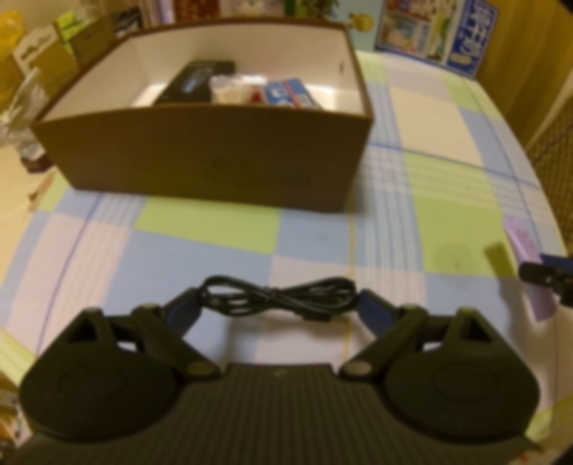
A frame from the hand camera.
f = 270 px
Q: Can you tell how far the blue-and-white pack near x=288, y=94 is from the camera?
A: Roughly 281 mm.
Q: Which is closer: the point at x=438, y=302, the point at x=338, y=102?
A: That's the point at x=438, y=302.
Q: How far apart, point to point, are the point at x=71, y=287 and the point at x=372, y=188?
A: It comes to 339 mm.
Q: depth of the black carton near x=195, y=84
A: Roughly 306 mm from the viewpoint.
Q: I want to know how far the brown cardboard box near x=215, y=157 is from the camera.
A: Around 208 mm.
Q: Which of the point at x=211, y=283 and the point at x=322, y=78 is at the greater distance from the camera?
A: Probably the point at x=322, y=78.
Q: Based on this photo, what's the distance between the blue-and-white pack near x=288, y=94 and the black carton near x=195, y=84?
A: Around 129 mm.
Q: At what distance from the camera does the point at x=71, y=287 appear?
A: 205 mm.
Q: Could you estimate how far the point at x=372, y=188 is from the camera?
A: Its depth is about 278 mm.
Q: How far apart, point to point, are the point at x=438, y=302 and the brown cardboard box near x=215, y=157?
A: That's roughly 236 mm.
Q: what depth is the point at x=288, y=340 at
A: I'd estimate 195 mm.
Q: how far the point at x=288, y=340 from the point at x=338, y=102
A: About 290 mm apart.
